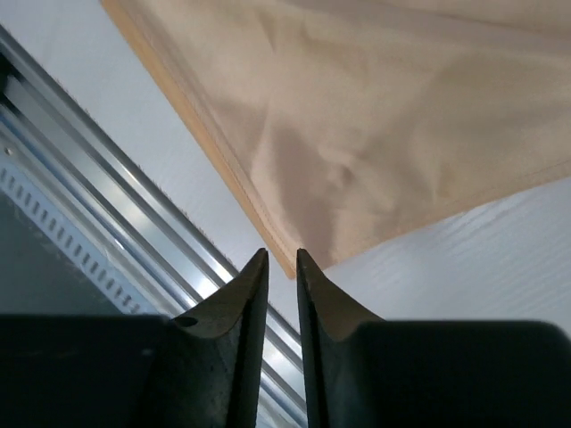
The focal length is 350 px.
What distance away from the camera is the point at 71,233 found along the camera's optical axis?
1.038 feet

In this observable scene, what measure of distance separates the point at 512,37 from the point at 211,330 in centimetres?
18.8

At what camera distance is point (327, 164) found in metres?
0.216

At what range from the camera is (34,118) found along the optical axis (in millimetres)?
289

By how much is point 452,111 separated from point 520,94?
0.031 meters

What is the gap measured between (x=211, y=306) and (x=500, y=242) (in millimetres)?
179

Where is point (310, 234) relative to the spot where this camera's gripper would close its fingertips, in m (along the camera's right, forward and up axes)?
(0.019, 0.087, 0.004)

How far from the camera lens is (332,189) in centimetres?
22.0

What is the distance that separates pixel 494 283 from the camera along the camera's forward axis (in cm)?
20.6

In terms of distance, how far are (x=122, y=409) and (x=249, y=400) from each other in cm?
5.5

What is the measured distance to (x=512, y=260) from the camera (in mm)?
198

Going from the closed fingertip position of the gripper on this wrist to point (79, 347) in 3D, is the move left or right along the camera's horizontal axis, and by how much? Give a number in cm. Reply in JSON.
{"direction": "left", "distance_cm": 1.6}

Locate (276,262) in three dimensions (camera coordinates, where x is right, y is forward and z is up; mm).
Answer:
(-8, 254, -35)

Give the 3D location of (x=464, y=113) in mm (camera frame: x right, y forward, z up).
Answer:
(93, 181, 52)

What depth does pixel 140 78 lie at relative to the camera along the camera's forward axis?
0.243m

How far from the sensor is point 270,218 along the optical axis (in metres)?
0.243

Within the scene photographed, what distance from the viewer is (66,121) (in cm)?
27.9

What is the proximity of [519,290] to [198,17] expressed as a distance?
253mm

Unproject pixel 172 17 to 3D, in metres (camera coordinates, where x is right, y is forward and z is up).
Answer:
(-0.073, 0.220, 0.125)

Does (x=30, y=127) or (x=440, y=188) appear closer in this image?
(x=440, y=188)

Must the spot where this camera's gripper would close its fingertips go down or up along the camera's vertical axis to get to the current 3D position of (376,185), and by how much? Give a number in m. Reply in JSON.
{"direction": "up", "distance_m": 0.035}

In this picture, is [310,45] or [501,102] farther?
[310,45]

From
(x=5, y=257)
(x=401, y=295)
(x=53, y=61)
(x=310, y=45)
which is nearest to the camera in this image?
(x=310, y=45)

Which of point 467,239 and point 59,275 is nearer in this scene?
point 467,239

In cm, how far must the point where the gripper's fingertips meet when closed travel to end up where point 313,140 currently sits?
9.2

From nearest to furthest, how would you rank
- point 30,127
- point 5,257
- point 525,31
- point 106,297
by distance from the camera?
point 525,31
point 30,127
point 106,297
point 5,257

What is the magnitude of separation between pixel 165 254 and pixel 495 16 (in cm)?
26.7
